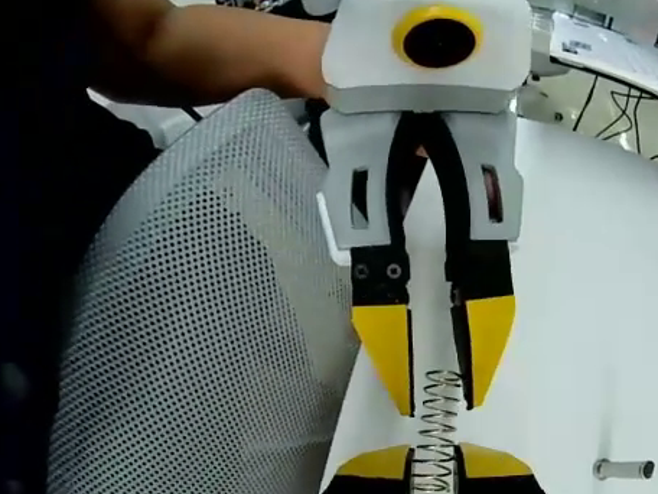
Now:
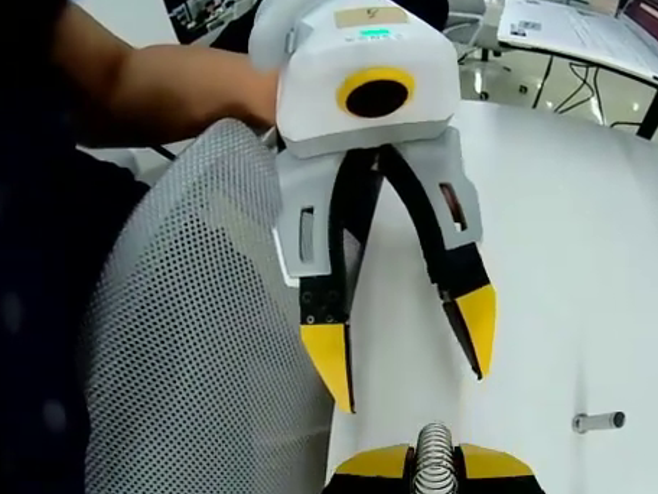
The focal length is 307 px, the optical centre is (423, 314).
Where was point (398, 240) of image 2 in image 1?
[428, 248]
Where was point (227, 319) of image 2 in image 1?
[229, 310]
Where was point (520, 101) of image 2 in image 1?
[559, 125]
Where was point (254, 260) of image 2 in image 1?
[269, 248]
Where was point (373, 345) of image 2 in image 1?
hidden
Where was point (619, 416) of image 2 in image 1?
[649, 466]
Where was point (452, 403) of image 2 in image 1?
[468, 433]
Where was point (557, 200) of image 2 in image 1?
[597, 226]
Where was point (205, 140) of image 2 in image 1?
[233, 107]
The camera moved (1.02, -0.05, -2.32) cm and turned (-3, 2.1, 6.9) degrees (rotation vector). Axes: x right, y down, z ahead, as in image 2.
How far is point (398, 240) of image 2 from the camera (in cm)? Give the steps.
In image 1: (428, 248)
Lens distortion: small
With the camera's turn undone = (428, 248) rotated by (3, -2.1, -6.9) degrees = (408, 232)
Shift in x = 408 - 398 = 10 px
Pixels from centre = 408 - 423 = -15 px
Depth = (focal length * move right - pixels from centre * move ahead) / shift = (307 * 1.02 - (-15) * (-2.32)) / 10 = (313.14 - 34.8) / 10 = 278.34 / 10 = 27.8 cm
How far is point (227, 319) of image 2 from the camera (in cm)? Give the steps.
In image 1: (229, 310)
Lens distortion: too large to triangulate
Estimated depth: about 17.6 cm
